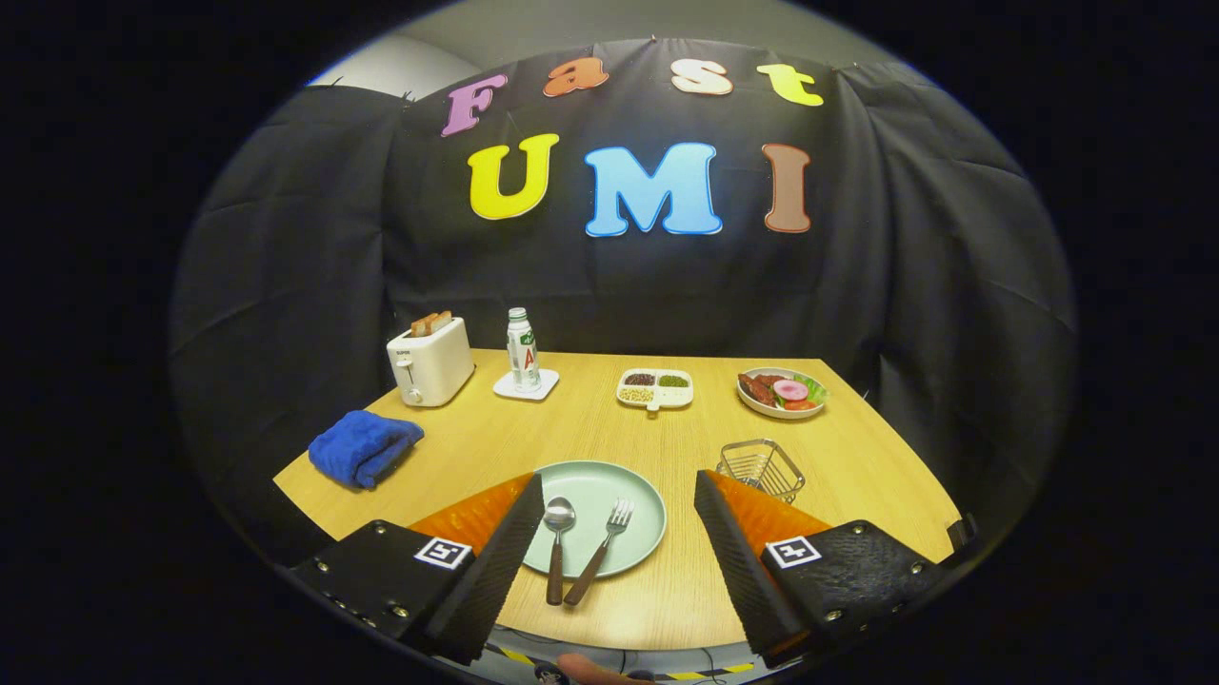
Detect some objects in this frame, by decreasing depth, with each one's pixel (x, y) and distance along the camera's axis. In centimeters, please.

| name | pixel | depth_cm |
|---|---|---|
| white bottle | [522, 347] | 61.6 |
| white divided tray | [653, 397] | 60.6 |
| plate of food | [775, 392] | 57.2 |
| white toaster | [429, 370] | 55.5 |
| metal wire basket | [763, 464] | 40.3 |
| light green plate | [592, 489] | 37.5 |
| fork | [618, 520] | 32.3 |
| spoon | [559, 515] | 31.9 |

